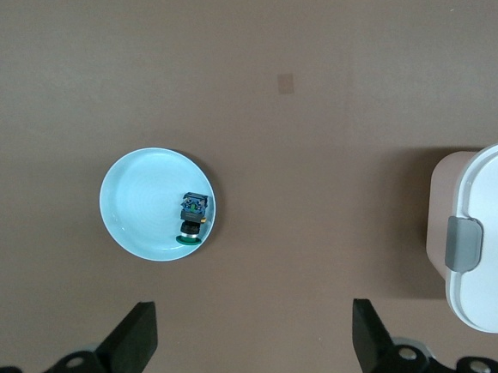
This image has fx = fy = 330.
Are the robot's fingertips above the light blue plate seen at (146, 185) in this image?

no

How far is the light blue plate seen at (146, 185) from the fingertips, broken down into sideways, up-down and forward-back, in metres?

0.202 m left; 0.021 m up; 0.375 m forward

